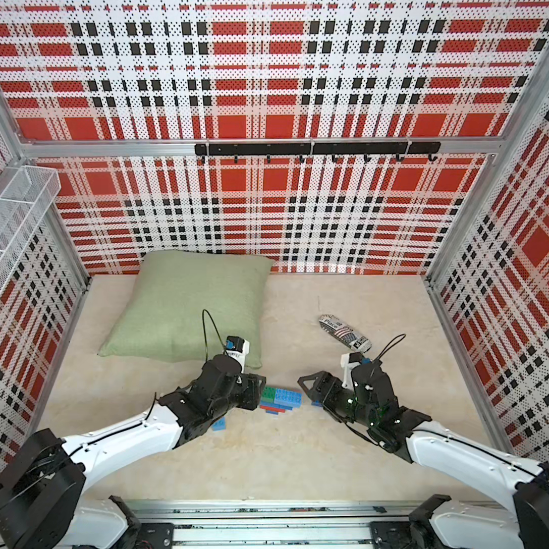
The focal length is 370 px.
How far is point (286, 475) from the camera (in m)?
0.840
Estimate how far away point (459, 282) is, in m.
1.153
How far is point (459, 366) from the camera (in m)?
1.031
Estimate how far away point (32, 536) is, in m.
0.411
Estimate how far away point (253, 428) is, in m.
0.911
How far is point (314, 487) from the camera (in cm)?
82.4
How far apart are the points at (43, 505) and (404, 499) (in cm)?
72.5
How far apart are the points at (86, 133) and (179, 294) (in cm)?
45.0
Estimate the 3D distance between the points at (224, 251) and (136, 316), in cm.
39.3
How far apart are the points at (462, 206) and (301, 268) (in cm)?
50.6
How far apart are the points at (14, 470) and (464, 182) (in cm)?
118.5
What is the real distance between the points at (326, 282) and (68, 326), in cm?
85.0
